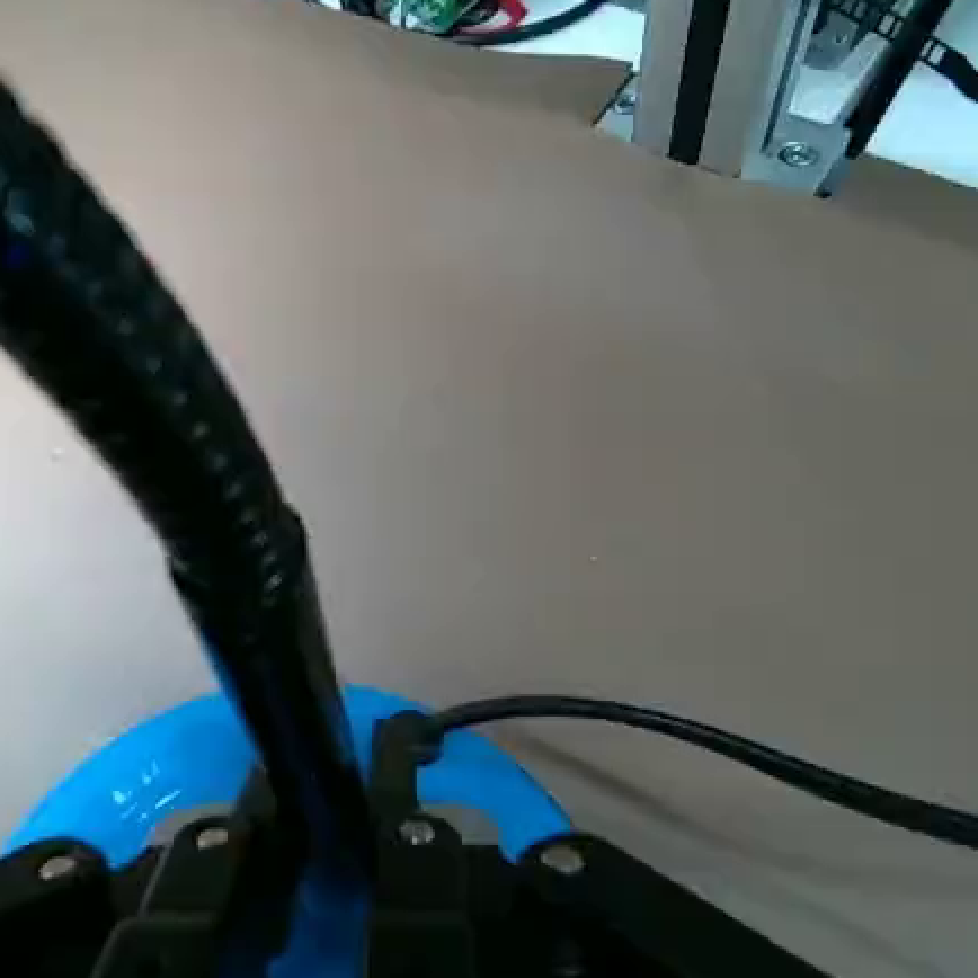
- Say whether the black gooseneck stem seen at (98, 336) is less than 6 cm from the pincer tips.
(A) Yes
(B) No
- (B) No
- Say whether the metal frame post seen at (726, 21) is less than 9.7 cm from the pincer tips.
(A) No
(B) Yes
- (A) No
